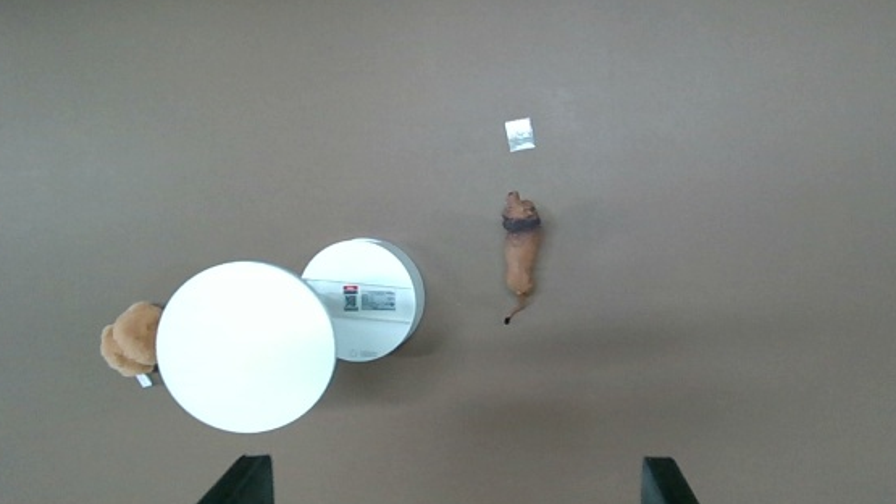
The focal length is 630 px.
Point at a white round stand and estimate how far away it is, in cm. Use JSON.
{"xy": [244, 333], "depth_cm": 41.7}
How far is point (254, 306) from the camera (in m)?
0.415
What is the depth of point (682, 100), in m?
0.585
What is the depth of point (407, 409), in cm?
63.4
